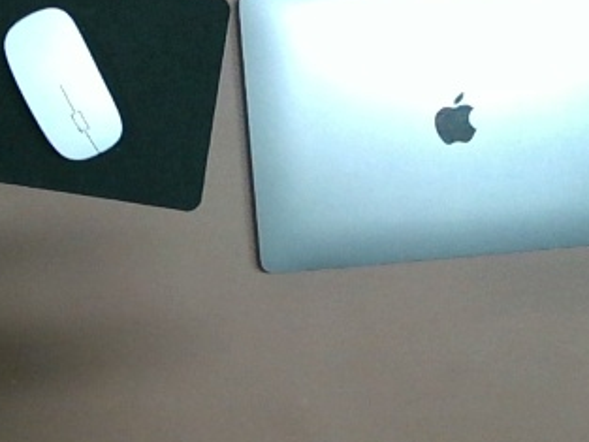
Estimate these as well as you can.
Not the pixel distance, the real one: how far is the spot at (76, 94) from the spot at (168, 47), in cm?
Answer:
Best guess: 7.7 cm.
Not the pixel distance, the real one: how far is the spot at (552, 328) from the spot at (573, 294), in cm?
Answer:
Best guess: 3.1 cm.
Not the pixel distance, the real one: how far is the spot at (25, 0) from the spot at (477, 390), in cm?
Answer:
Best guess: 46.0 cm.
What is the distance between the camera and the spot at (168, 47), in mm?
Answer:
Around 530 mm.
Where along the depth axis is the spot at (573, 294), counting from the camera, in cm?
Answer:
Approximately 59.6 cm.
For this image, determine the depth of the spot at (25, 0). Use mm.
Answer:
Close to 512 mm.
